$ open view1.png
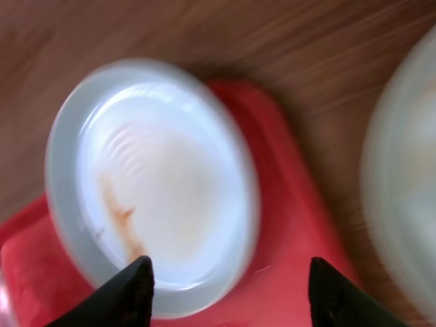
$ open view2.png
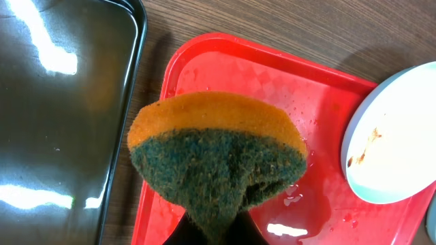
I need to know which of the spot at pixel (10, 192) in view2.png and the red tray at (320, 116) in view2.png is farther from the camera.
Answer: red tray at (320, 116) in view2.png
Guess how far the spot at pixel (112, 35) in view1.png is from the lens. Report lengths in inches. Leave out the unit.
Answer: 10.4
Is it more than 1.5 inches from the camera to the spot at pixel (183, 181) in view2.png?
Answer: Yes
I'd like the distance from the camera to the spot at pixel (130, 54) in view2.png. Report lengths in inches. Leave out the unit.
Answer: 7.4
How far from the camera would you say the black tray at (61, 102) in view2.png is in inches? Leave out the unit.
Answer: 7.2
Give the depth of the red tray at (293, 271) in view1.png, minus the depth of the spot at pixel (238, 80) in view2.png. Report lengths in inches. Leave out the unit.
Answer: -1.2
